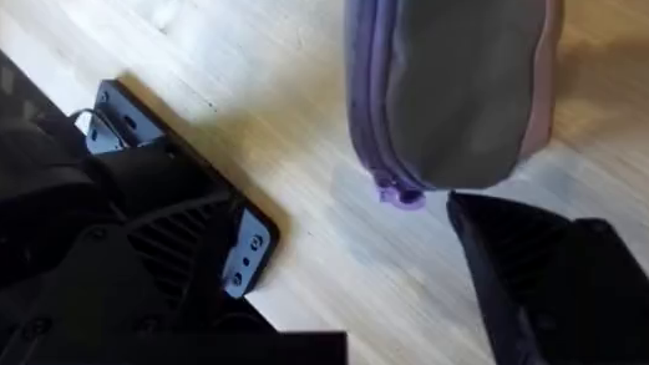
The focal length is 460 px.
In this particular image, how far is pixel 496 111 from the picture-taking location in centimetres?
18.2

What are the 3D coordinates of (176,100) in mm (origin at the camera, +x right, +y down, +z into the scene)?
(-114, -63, 352)

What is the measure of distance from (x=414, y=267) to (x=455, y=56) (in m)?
0.143

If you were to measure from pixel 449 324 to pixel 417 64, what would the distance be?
169 millimetres

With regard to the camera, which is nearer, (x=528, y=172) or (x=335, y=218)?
(x=528, y=172)

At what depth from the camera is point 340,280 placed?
30.2 centimetres

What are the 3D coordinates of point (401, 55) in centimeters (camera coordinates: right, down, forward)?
(2.7, -4.4, 15.4)

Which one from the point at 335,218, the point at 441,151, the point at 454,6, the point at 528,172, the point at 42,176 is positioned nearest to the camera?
the point at 454,6

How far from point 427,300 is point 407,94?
152 mm

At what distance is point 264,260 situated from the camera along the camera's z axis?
1.067 feet

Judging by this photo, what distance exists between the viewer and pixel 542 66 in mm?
196

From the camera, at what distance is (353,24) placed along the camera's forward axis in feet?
0.532

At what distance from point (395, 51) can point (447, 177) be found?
0.057m

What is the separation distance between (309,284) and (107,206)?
0.137m

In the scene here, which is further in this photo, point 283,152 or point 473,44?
point 283,152

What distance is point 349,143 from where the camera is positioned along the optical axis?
0.277m

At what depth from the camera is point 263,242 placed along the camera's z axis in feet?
1.039

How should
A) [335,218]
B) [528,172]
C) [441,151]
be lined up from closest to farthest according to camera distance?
[441,151] → [528,172] → [335,218]

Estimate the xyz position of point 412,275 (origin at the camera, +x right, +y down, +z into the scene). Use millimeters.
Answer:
(53, 56, 272)

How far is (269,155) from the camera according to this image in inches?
12.34

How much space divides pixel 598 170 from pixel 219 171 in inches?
9.69

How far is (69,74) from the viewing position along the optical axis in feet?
1.377

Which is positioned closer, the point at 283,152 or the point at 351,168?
the point at 351,168
